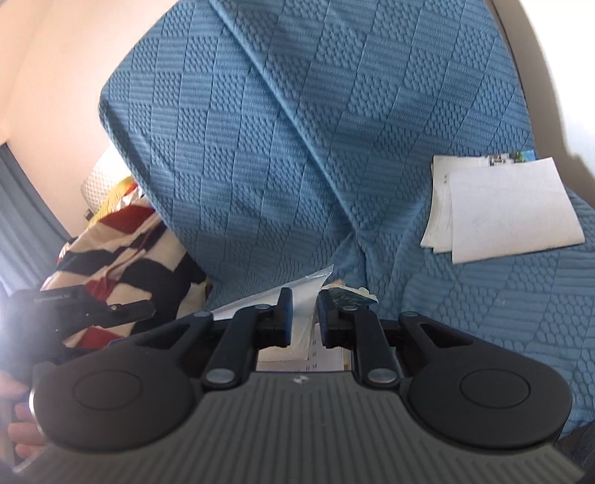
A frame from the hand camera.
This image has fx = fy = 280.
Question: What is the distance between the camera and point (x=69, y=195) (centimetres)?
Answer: Approximately 208.3 centimetres

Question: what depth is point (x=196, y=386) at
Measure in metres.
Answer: Approximately 0.054 metres

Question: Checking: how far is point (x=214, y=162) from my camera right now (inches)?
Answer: Approximately 18.2 inches

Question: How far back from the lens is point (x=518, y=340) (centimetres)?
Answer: Approximately 19.5 centimetres

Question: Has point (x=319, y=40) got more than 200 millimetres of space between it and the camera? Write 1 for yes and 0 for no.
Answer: 1

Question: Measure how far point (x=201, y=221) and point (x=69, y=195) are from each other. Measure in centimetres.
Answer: Approximately 272.3 centimetres

